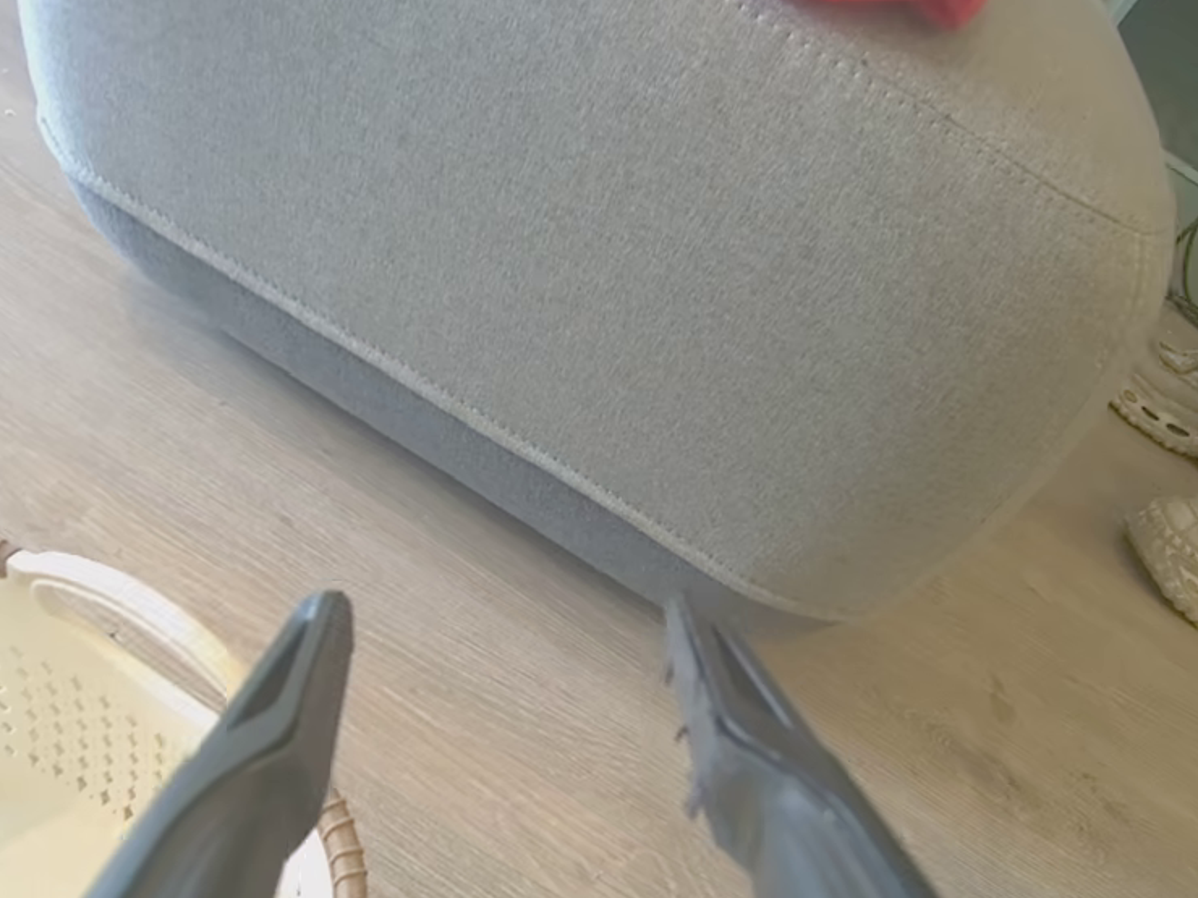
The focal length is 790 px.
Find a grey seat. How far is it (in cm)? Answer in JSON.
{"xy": [635, 249], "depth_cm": 32.8}
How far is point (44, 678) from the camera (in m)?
0.276
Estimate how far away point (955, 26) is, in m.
0.273
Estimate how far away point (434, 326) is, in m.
0.392
